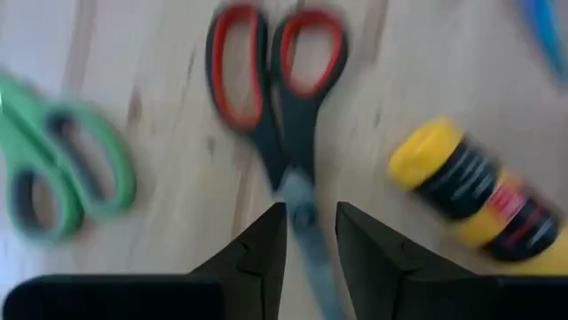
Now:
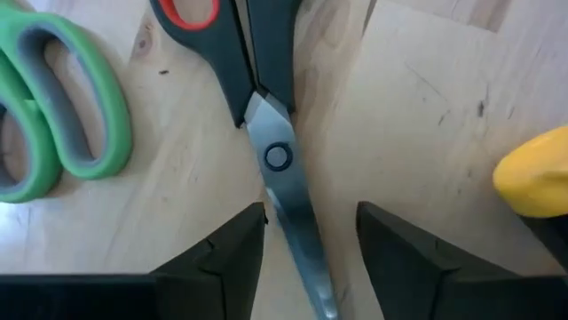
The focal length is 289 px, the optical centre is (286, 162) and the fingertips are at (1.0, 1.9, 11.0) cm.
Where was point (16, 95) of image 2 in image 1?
[45, 163]
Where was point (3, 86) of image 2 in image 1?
[35, 157]
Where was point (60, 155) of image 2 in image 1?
[82, 200]
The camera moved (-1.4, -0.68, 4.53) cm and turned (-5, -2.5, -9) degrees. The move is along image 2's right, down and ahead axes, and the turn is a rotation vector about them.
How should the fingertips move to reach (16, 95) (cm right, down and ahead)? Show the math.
In image 1: (45, 163)
Lens distortion: small
Corrected for the turn = (45, 163) rotated by (5, 2.5, 9) degrees = (68, 102)
Disparity in x = 68 - 16 = 52 px
Pixels from centre = 68 - 286 = -218 px
Depth = (focal length * move right - pixels from centre * move ahead) / disparity = (289 * (-1.4) - (-218) * 4.53) / 52 = (-404.6 - (-987.54)) / 52 = 582.94 / 52 = 11.2 cm
Right of the camera = (x - centre x) * depth / focal length = (16 - 286) * 11.2 / 289 = -10.5 cm
Down from the camera = (y - centre y) * depth / focal length = (95 - 162) * 11.2 / 289 = -2.6 cm
Offset = (right, down, depth) - fingertips = (-10.5, -2.6, 11.2) - (1.0, 1.9, 11.0) = (-11.5, -4.5, 0.2) cm
Between the fingers? no
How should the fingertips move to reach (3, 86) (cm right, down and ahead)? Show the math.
In image 1: (35, 157)
Lens distortion: small
Corrected for the turn = (35, 157) rotated by (5, 2.5, 9) degrees = (59, 95)
Disparity in x = 59 - 3 = 56 px
Pixels from centre = 59 - 286 = -227 px
Depth = (focal length * move right - pixels from centre * move ahead) / disparity = (289 * (-1.4) - (-227) * 4.53) / 56 = (-404.6 - (-1028.31)) / 56 = 623.71 / 56 = 11.1 cm
Right of the camera = (x - centre x) * depth / focal length = (3 - 286) * 11.1 / 289 = -10.9 cm
Down from the camera = (y - centre y) * depth / focal length = (86 - 162) * 11.1 / 289 = -2.9 cm
Offset = (right, down, depth) - fingertips = (-10.9, -2.9, 11.1) - (1.0, 1.9, 11.0) = (-11.9, -4.8, 0.1) cm
Between the fingers? no
